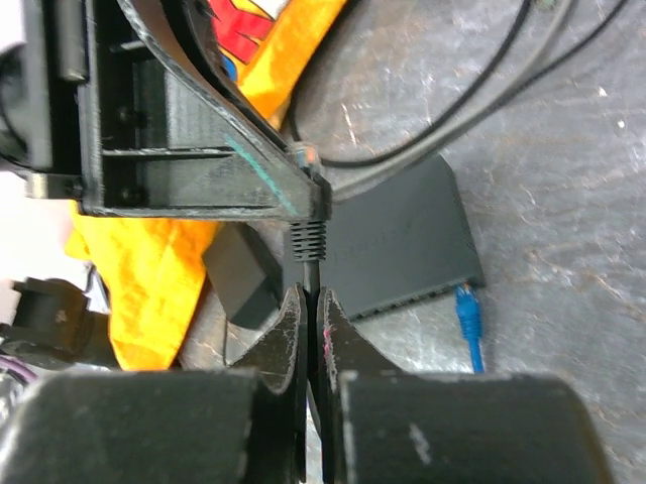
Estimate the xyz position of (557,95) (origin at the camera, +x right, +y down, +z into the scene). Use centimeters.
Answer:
(16.6, -10.4, 27.5)

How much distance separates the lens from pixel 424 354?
266 millimetres

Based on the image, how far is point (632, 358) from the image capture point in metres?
0.198

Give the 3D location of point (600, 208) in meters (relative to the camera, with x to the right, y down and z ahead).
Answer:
(0.166, -0.021, 0.232)

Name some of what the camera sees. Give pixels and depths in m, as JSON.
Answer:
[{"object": "switch", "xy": [404, 242], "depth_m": 0.281}]

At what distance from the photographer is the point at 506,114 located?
0.967 feet

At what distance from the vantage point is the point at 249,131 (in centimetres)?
13.6

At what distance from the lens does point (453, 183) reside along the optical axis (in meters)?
0.284

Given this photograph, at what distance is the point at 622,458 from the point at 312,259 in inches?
7.13

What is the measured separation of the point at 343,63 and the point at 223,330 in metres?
0.329

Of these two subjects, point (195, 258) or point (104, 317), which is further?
point (104, 317)

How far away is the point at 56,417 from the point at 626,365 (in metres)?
0.247

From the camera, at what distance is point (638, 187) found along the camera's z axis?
0.734ft

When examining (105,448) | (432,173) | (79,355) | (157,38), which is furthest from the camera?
(79,355)

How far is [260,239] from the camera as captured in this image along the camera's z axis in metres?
0.416

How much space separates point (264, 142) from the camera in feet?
0.445

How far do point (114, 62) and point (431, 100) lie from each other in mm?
276

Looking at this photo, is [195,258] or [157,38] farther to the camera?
[195,258]
